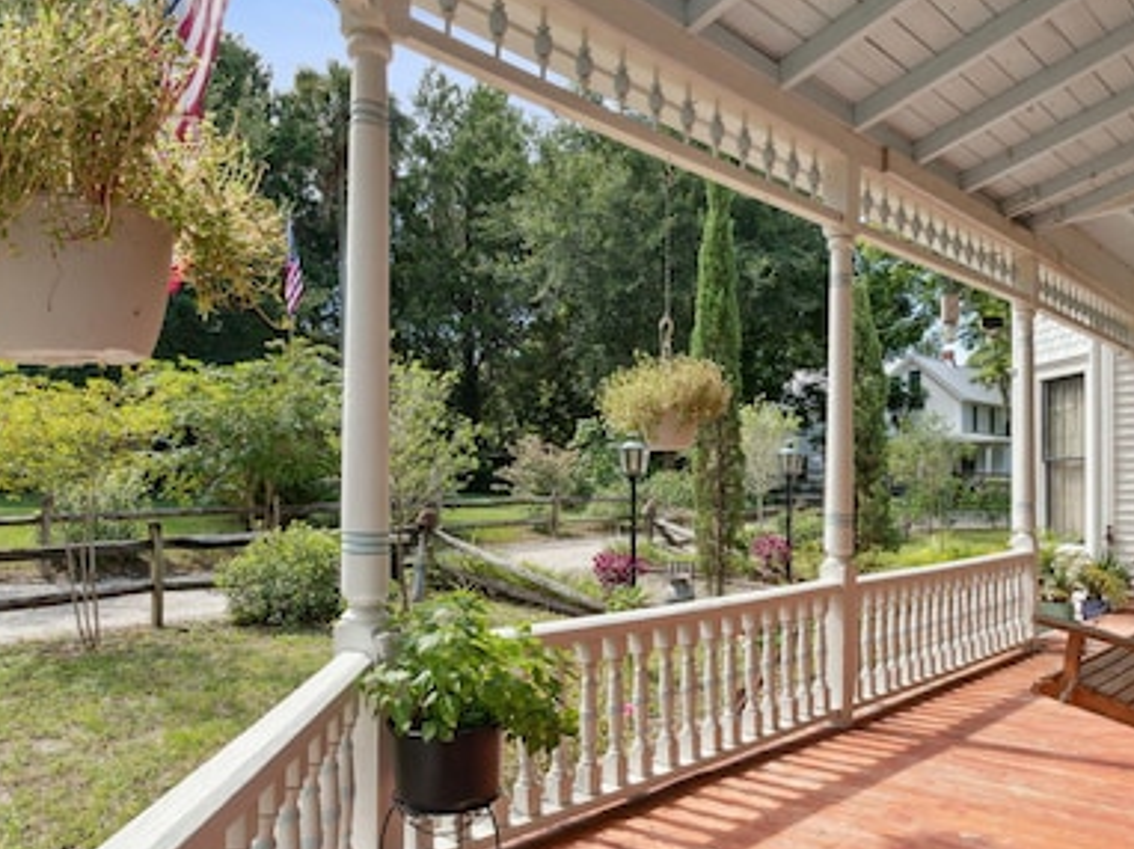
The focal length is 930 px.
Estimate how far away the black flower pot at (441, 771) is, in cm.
228.7
